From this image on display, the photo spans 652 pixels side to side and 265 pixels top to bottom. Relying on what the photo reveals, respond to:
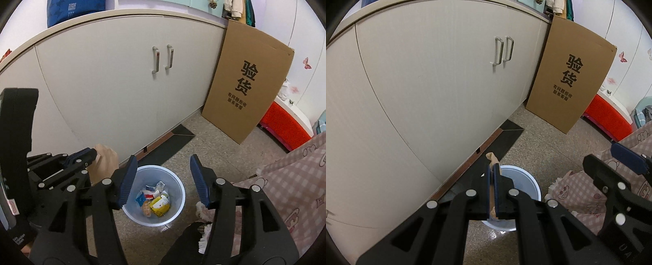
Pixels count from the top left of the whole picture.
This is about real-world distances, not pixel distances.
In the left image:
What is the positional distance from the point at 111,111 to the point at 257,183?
19.21 inches

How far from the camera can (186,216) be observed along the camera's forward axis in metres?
0.544

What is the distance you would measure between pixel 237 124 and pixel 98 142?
88.9cm

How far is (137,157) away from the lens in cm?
74.5

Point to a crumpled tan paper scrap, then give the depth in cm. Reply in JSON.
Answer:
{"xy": [105, 163], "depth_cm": 17.2}

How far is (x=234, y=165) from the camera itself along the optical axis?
759 mm

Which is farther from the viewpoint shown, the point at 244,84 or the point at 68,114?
the point at 244,84

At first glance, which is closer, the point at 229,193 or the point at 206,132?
the point at 229,193

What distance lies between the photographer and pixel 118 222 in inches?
19.34

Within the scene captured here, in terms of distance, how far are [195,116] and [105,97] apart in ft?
2.707

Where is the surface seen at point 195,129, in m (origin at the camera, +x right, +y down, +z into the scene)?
(0.246, 0.029, 0.957)

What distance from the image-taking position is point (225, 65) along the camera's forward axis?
0.667m

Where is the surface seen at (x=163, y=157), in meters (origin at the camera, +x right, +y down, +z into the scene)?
(-0.007, 0.205, 0.784)

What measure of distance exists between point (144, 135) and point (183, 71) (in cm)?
38.6

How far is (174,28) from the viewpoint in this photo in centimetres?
34.8

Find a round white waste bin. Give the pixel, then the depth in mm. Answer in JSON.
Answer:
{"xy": [179, 205], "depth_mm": 392}

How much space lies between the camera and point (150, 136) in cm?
71.4

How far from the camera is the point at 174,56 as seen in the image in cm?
44.9

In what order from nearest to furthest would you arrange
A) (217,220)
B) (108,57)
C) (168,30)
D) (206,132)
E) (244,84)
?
(217,220) → (108,57) → (168,30) → (244,84) → (206,132)
